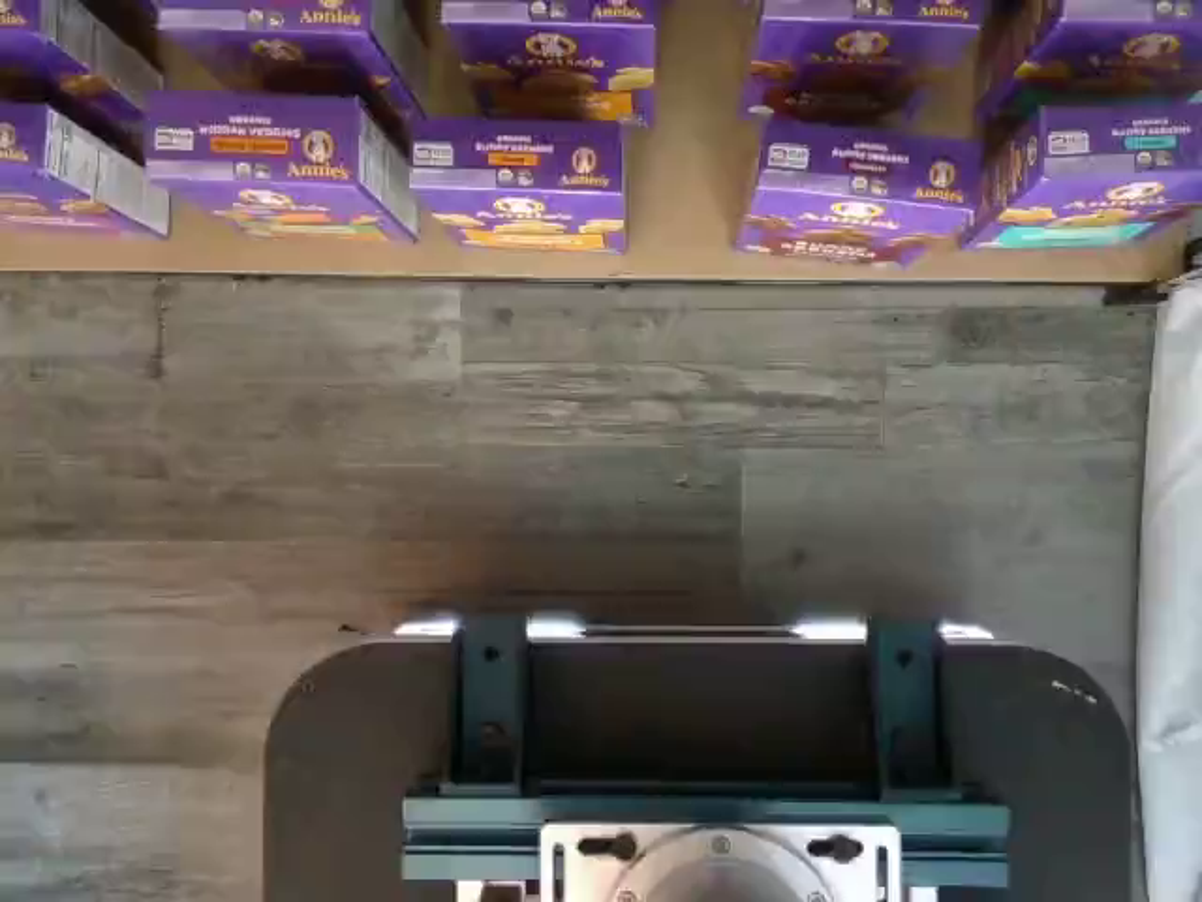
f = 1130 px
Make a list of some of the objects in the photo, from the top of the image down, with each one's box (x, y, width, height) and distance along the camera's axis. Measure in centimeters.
- purple snack box: [441, 0, 218, 124]; 76.6 cm
- purple snack box: [742, 0, 246, 124]; 76.0 cm
- purple snack box: [158, 0, 272, 124]; 74.8 cm
- purple snack box: [0, 0, 162, 152]; 75.4 cm
- purple snack box: [979, 0, 223, 118]; 73.0 cm
- purple snack box: [145, 92, 274, 149]; 72.2 cm
- purple snack box: [0, 101, 169, 136]; 74.9 cm
- purple snack box: [965, 103, 237, 145]; 71.5 cm
- purple snack box: [736, 118, 243, 147]; 71.4 cm
- purple snack box: [411, 120, 214, 132]; 72.1 cm

